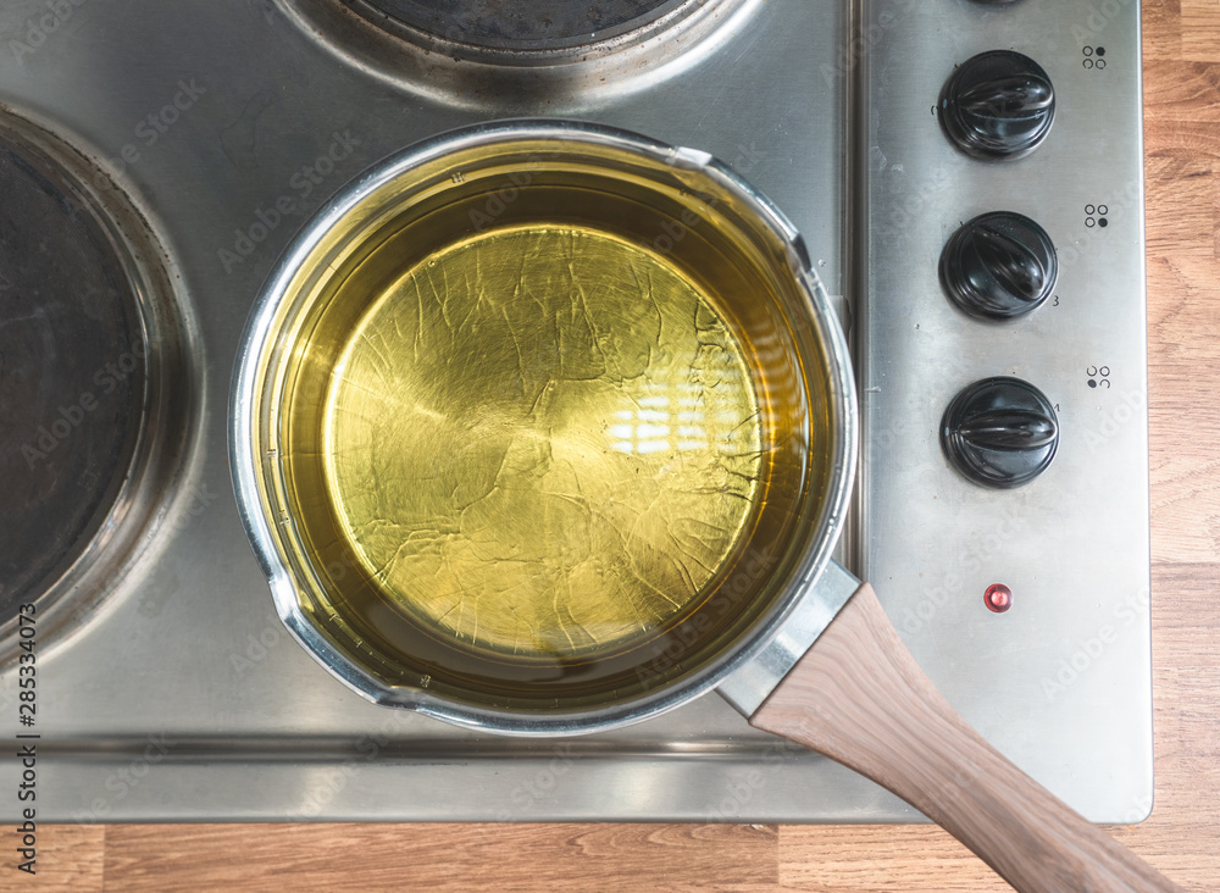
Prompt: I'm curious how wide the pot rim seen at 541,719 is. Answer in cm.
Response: 16.4 cm

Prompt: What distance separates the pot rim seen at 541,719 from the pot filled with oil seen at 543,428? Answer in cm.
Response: 9.2 cm

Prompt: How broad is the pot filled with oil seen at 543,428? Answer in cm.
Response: 19.1 cm

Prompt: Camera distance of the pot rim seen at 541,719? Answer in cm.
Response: 25.5 cm

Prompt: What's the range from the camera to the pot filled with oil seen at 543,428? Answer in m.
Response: 0.306 m

